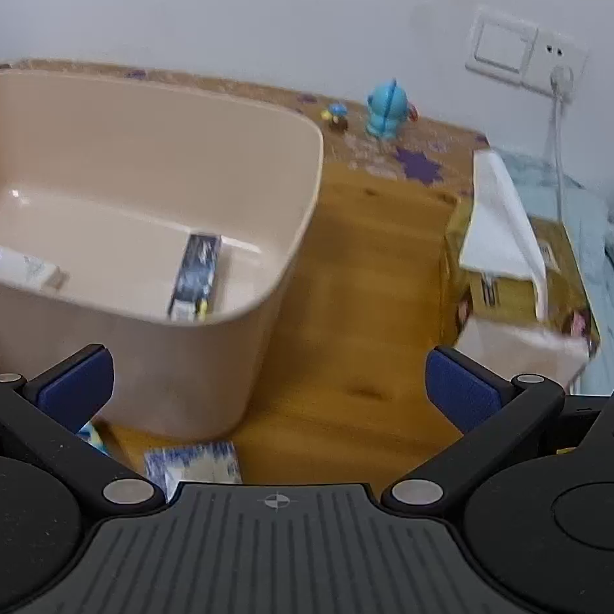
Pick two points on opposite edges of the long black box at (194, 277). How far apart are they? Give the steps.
Physical span: about 2.8 cm
Opposite edges: (176, 275), (216, 280)
Span in pixels = sqrt((216 - 176)^2 + (280 - 275)^2) = 40 px
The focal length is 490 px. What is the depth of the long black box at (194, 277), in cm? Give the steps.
Distance = focal length * physical span / span in pixels = 490 * 2.8 / 40 = 34.3 cm
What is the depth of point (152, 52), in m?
0.673
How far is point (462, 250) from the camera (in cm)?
31.9
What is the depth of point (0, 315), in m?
0.188
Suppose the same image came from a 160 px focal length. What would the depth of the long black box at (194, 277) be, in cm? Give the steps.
Distance = focal length * physical span / span in pixels = 160 * 2.8 / 40 = 11.2 cm
